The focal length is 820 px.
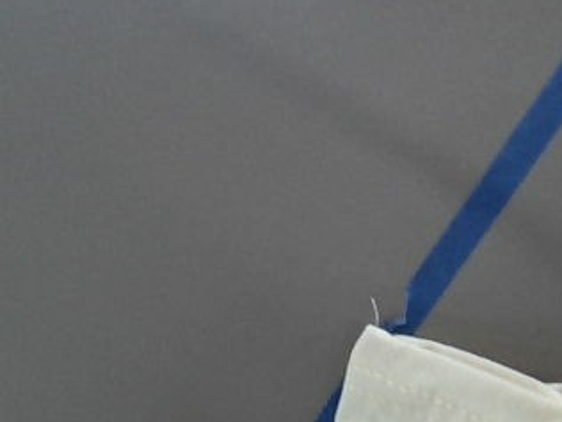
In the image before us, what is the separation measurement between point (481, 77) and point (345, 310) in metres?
0.074

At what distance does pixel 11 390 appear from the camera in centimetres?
26.0

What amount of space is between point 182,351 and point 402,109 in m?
0.097

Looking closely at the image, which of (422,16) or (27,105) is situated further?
(27,105)

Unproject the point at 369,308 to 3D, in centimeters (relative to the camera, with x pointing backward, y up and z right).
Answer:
(-23.9, -2.8, 2.5)

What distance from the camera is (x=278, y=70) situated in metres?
0.238

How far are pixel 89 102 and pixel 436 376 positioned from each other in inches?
5.10

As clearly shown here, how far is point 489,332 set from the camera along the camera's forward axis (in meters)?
0.234

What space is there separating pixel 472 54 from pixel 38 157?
13.2cm

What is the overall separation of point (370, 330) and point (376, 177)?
43 mm

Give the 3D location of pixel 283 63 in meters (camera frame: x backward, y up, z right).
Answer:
(-0.238, 0.042, 0.001)

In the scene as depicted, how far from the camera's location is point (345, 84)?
0.773 ft

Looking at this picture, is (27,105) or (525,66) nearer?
(525,66)

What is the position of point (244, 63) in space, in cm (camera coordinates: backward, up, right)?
(-24.0, 4.2, -1.1)

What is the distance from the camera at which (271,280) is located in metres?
0.243

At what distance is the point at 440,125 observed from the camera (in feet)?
0.763

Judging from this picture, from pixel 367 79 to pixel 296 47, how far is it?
22 mm

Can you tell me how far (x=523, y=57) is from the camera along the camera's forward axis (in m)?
0.230

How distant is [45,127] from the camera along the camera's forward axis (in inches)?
9.95

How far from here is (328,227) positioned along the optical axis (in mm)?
239
